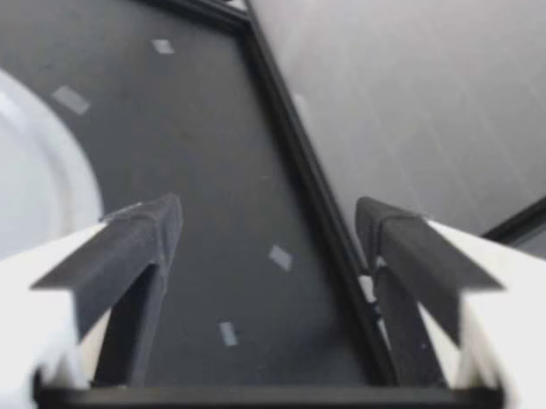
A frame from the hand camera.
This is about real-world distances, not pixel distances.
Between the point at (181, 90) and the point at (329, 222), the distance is 206 millimeters.
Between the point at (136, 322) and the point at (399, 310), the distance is 49 millimeters.
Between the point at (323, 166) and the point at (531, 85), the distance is 231 millimeters.
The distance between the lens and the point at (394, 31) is 587 millimeters.
